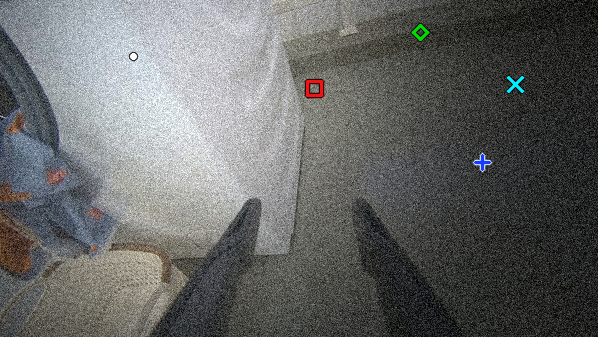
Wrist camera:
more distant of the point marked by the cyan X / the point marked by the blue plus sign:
the point marked by the cyan X
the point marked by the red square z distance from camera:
813 millimetres
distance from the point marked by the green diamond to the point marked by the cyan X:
342 millimetres
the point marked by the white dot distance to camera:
161 millimetres
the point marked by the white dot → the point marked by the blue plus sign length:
551 millimetres
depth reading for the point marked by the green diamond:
751 millimetres
